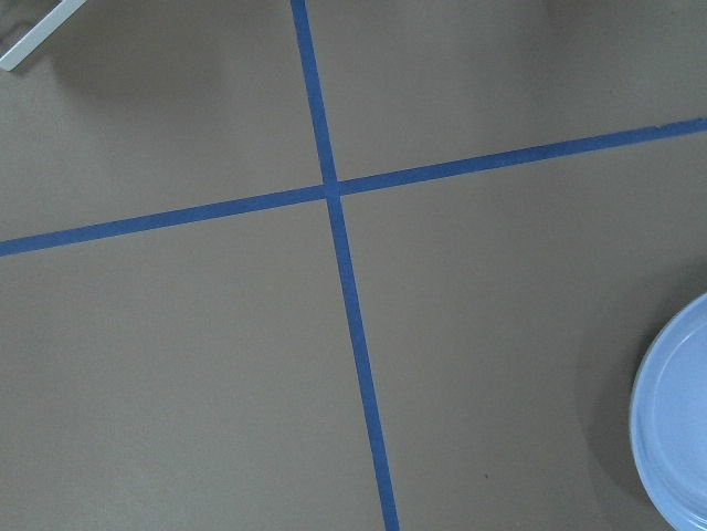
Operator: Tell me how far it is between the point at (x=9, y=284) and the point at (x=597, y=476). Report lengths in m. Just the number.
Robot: 0.440
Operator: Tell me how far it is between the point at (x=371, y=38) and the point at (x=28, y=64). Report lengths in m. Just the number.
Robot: 0.239
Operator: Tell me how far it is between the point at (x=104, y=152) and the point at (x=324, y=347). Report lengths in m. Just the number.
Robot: 0.205
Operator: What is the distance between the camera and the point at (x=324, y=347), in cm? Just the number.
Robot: 36.4
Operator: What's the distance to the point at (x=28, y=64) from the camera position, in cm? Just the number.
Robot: 35.4
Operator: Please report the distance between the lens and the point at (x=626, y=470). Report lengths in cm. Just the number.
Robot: 37.1
